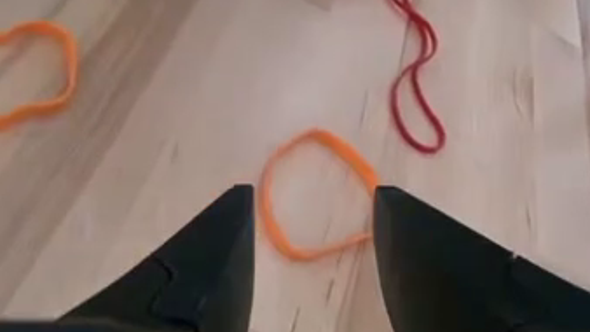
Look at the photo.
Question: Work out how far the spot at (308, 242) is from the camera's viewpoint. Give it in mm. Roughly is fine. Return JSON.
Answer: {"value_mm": 233}

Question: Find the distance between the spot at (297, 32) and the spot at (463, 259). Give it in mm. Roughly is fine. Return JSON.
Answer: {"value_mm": 230}

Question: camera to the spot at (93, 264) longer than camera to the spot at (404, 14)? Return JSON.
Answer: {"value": false}

